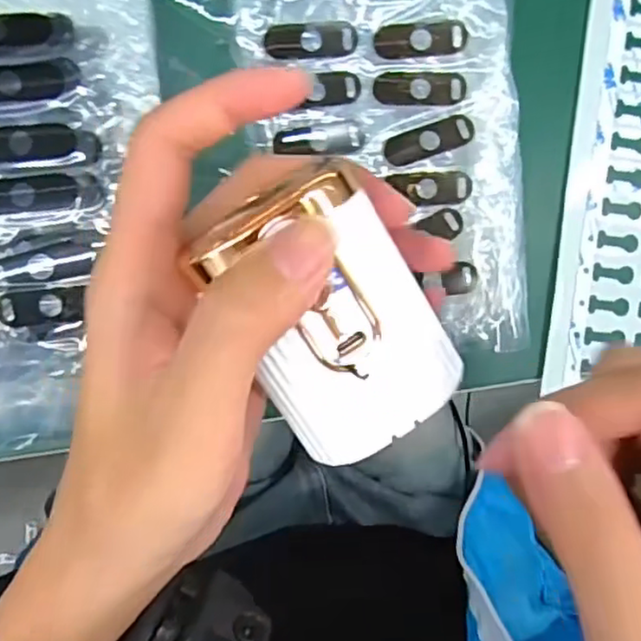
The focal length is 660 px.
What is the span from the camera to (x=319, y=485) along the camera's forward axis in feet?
1.435

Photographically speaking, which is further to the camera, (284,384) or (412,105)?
(412,105)

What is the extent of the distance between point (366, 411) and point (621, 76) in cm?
24.8

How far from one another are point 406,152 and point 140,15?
127 mm

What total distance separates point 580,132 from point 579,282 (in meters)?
0.074

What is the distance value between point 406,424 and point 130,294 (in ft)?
0.277

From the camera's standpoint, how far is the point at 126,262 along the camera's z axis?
0.183m

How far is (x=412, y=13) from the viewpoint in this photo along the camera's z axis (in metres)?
0.287

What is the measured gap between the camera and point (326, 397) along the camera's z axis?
0.176 meters

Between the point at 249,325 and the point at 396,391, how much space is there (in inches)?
1.96

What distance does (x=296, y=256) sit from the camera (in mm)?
154

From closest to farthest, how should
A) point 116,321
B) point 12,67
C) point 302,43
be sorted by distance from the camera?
point 116,321 < point 12,67 < point 302,43

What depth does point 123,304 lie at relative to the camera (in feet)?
0.593

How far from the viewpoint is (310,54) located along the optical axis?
28.9 centimetres

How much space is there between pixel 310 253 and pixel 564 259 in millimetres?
213

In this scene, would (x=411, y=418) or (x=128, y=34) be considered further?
(x=128, y=34)

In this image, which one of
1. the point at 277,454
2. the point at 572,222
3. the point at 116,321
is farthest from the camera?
the point at 277,454

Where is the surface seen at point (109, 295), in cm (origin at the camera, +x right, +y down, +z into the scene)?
(-5.8, -0.7, 18.1)

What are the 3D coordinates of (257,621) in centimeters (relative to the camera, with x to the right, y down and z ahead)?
(-2.2, 10.7, 23.4)

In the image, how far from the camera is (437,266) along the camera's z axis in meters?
0.208

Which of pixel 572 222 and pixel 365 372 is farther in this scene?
pixel 572 222

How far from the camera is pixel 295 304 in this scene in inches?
6.04

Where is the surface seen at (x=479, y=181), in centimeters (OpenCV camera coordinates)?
(7.1, -6.2, 29.4)
